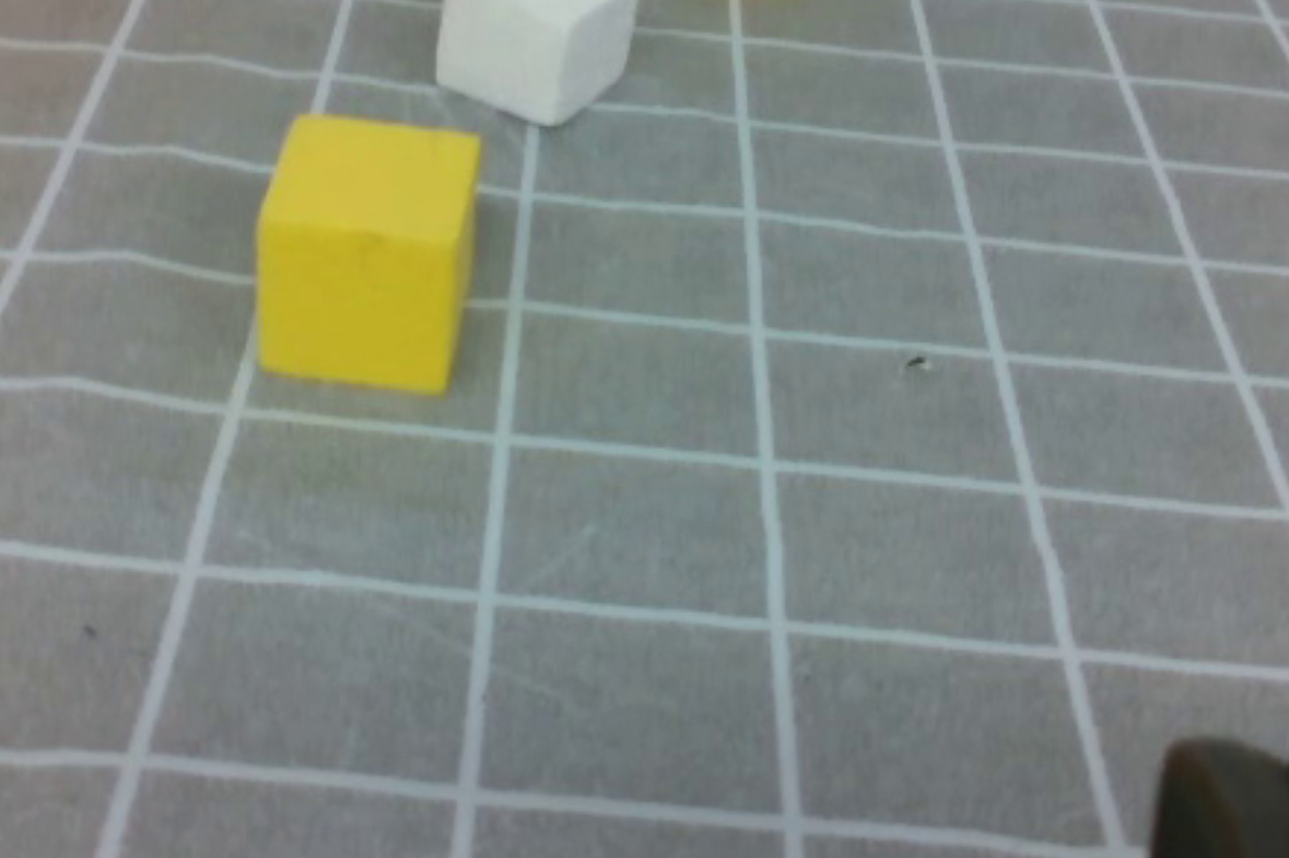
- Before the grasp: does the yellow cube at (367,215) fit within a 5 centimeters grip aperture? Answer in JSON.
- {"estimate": true}
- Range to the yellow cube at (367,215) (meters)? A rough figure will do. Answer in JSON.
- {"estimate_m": 0.32}
